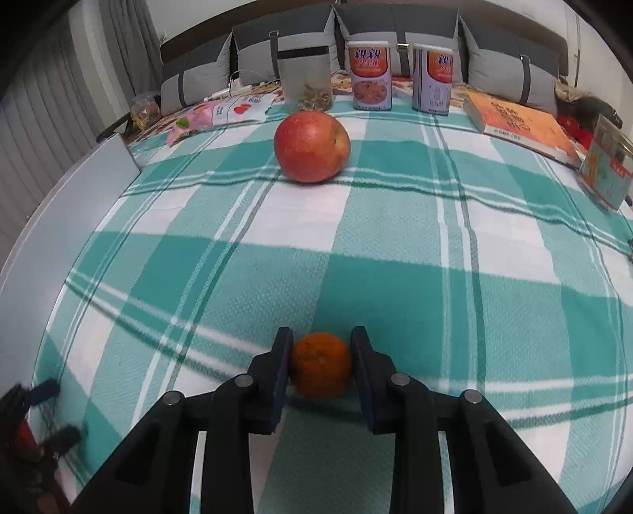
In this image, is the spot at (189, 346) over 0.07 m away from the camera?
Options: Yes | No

Yes

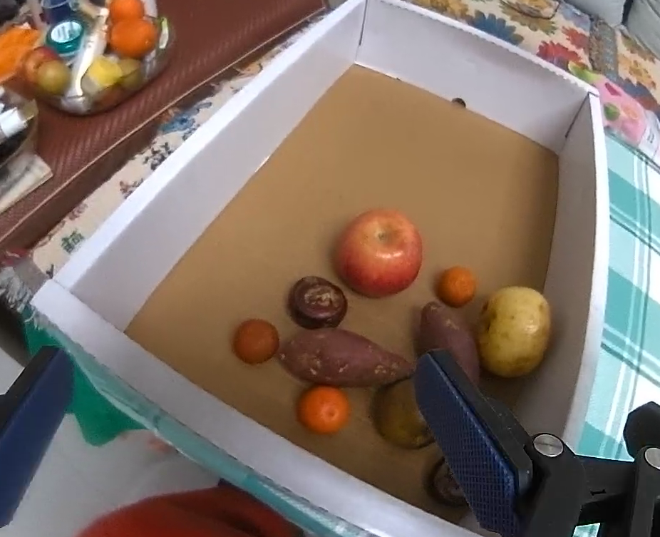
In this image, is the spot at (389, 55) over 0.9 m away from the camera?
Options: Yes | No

No

